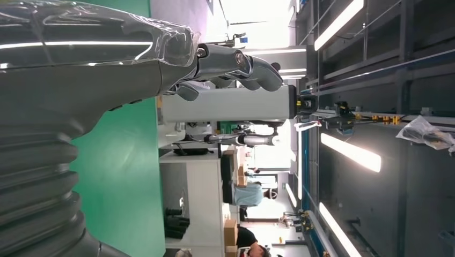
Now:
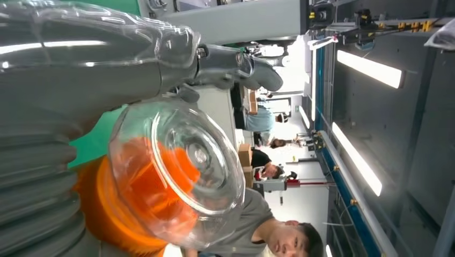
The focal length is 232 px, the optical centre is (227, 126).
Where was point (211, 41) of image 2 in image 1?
[209, 117]
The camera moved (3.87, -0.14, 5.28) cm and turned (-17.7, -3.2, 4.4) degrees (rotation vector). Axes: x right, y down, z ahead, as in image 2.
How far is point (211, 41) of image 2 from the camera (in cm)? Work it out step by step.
Same point in image 1: (209, 117)
Lens distortion: small
Without the rotation = (209, 117) rotated by (17.7, 3.2, -4.4) degrees = (218, 43)
Parallax in x = 218 - 211 = 7 px, too small to triangulate
Depth by eye ≈ 136.6 cm
